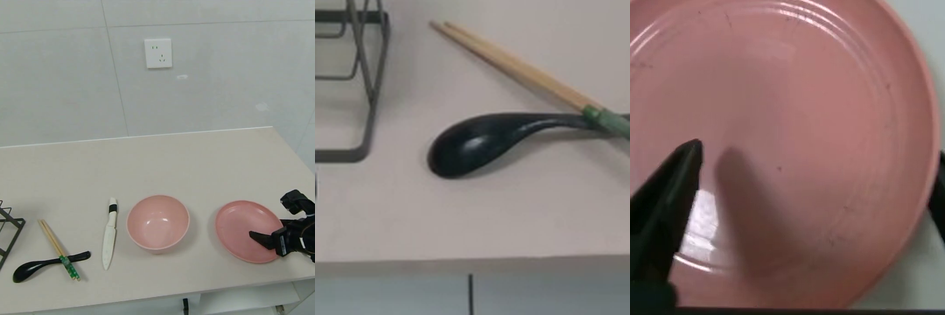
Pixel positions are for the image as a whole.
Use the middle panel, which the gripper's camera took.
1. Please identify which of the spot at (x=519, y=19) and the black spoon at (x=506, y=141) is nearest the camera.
black spoon at (x=506, y=141)
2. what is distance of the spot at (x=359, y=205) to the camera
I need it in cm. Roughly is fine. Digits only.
35
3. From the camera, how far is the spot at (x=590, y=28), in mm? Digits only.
484
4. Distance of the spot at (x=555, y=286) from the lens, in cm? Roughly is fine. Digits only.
39
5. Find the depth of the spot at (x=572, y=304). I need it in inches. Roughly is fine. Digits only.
16
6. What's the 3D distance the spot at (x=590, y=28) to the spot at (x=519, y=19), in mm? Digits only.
58
